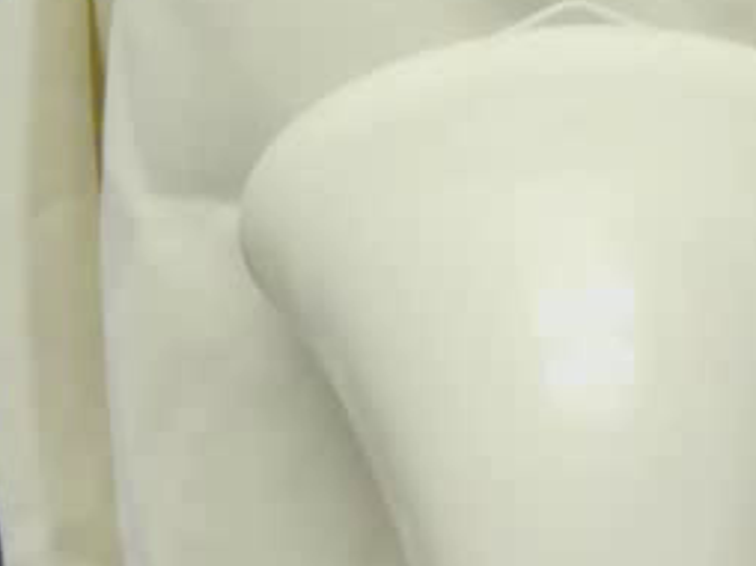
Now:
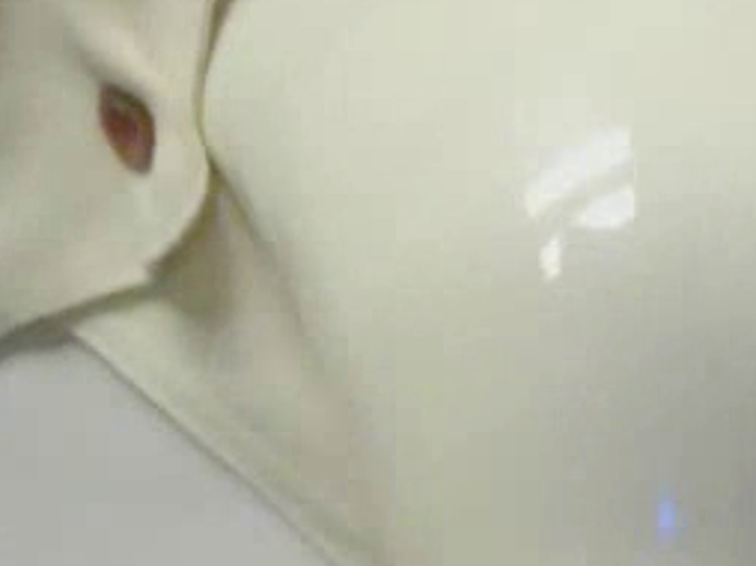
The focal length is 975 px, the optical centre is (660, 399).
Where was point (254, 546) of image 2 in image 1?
out of view
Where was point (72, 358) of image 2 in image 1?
out of view
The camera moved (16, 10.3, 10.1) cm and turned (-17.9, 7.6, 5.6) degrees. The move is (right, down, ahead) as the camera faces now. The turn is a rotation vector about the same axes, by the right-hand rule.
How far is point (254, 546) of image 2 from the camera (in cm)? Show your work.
Same point in image 1: out of view, so can't triangulate
Estimated depth ≈ 19.4 cm
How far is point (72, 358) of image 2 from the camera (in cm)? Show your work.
Same point in image 1: out of view, so can't triangulate
Estimated depth ≈ 16.3 cm
